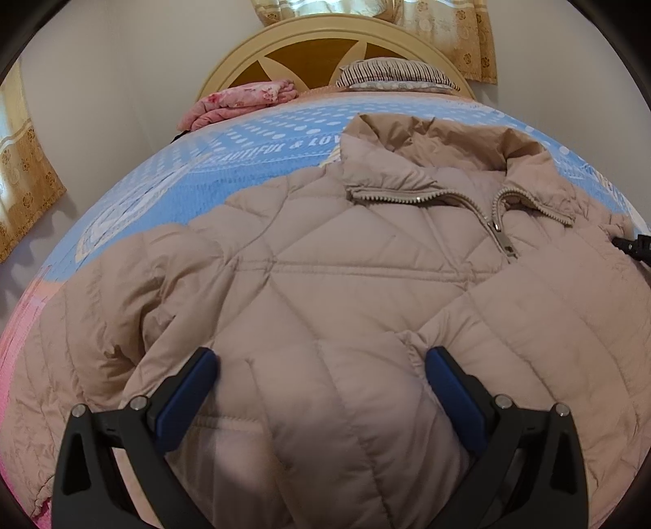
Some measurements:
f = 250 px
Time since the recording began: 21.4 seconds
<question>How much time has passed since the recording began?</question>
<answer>21.4 seconds have passed since the recording began.</answer>
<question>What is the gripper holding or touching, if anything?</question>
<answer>Its two jaws appear to be touching the beige quilted jacket.</answer>
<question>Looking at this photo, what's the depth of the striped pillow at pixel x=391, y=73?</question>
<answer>86.8 centimetres</answer>
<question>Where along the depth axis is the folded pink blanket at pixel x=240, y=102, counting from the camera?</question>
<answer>86.6 centimetres</answer>
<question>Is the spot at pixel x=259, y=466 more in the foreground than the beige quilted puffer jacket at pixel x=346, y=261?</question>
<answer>yes</answer>
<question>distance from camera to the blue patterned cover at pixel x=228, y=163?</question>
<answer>38.0 centimetres</answer>
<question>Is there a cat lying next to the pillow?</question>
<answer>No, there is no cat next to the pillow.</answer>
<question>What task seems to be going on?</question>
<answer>It looks like a piece of clothing is being handled on a bed, perhaps to fold or straighten it.</answer>
